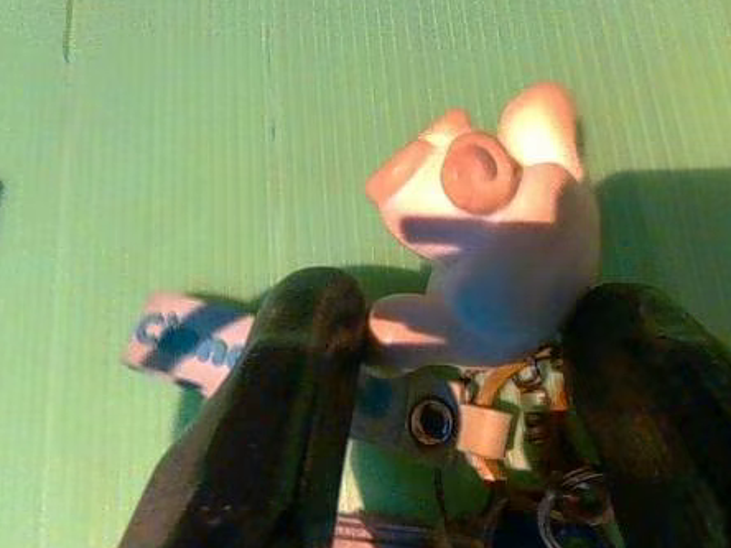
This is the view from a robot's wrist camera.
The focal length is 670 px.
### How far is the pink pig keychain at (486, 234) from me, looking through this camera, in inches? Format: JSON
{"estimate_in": 3.7}

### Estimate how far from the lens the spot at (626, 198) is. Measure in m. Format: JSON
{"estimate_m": 0.108}

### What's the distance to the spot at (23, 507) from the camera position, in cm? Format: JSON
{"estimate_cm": 12.7}

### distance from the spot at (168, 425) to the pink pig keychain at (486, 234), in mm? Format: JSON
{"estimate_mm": 67}

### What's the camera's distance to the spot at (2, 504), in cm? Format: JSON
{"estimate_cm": 12.9}

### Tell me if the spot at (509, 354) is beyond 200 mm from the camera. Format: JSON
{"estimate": false}

